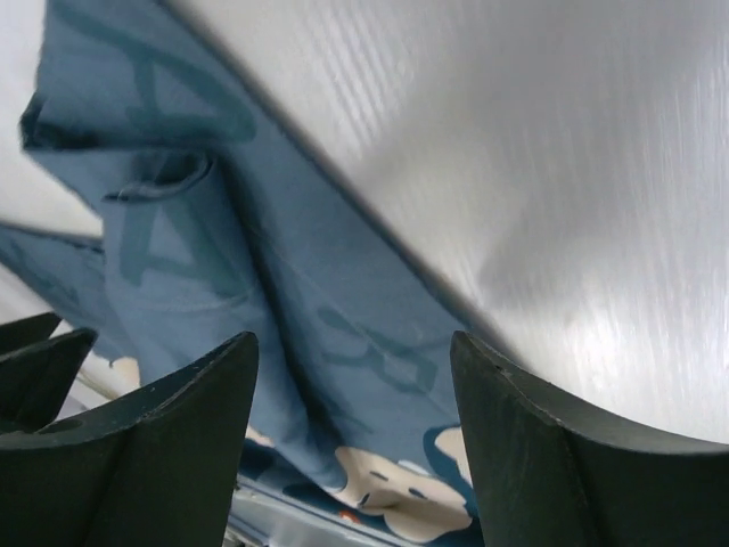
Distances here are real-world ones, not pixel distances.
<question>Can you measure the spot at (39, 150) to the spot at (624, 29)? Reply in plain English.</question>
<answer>Somewhere around 18.2 centimeters.</answer>
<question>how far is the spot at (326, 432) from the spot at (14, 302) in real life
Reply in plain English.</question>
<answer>Approximately 32.8 centimeters.</answer>
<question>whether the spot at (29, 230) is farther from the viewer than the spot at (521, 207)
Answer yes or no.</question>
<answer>yes</answer>
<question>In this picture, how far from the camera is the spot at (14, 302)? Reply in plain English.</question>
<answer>Roughly 40.4 centimeters from the viewpoint.</answer>
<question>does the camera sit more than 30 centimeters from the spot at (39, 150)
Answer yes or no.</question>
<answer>no</answer>
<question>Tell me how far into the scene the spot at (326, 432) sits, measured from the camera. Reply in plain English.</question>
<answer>28.4 centimeters or so.</answer>
